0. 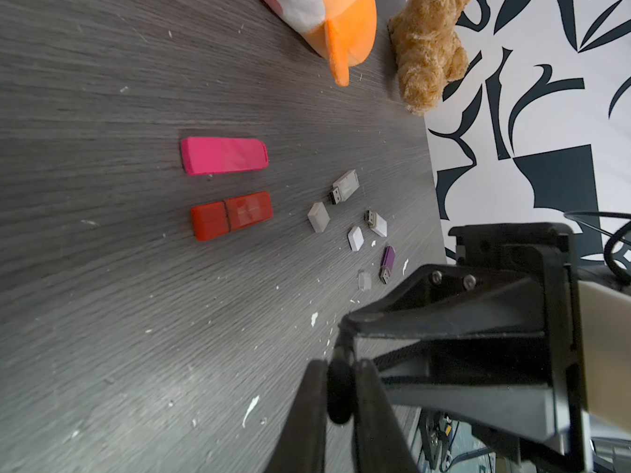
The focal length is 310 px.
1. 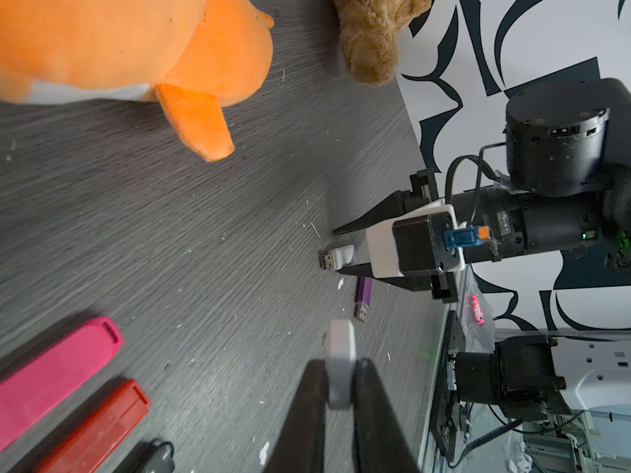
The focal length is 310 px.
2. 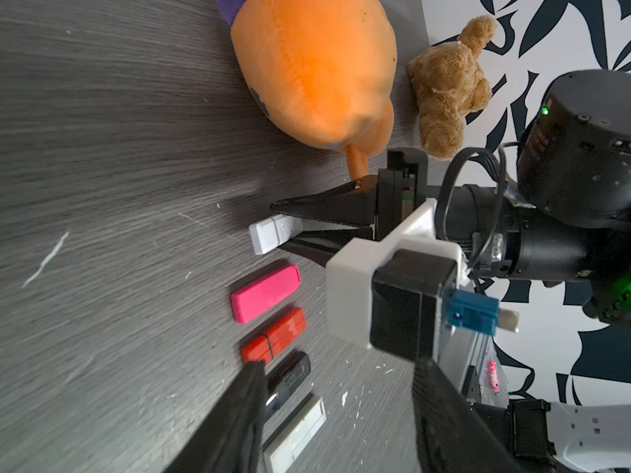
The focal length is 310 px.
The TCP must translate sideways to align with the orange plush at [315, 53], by 0.011 metres left.
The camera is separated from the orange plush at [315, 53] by 0.171 metres.
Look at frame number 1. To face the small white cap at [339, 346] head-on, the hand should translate 0.001 metres right and 0.013 metres up.
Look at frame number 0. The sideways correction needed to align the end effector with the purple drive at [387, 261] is 0.064 metres right.
